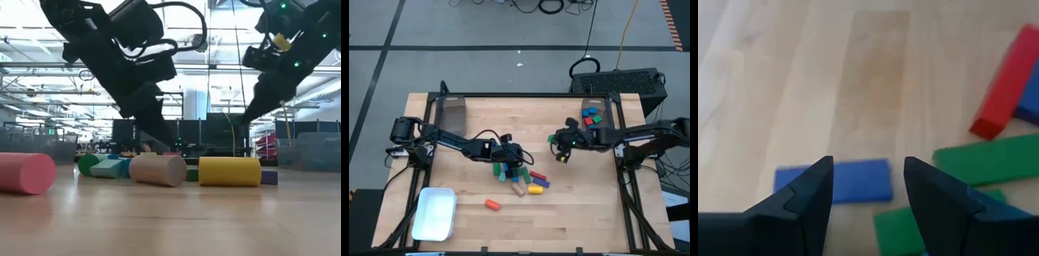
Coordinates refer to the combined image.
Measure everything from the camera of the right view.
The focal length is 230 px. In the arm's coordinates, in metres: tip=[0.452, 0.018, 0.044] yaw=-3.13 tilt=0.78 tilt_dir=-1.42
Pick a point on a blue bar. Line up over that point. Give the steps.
Blue bar: pixel (857, 182)
Going straight down, the gripper lands at: (872, 184)
Gap right in the picture ≈ -0.009 m
Gap up in the picture ≈ 0.001 m
Picture right, in the arm's axes = (cos(yaw), sin(yaw)) = (cos(-3.13), sin(-3.13)) = (-1.000, -0.012)
Picture up, in the arm's axes = (-sin(yaw), cos(yaw)) = (0.012, -1.000)
Move = gap right × picture right + gap up × picture up = -0.009 × (-1.000, -0.012) + 0.001 × (0.012, -1.000) = (0.009, -0.001) m
Goal = tip + move = (0.452, 0.018) + (0.009, -0.001) = (0.461, 0.017) m
Distance to move = √(0.009² + (-0.001)²) = 0.009 m
Lined up before the move (within 0.02 m)? 0.009 < 0.02, so yes
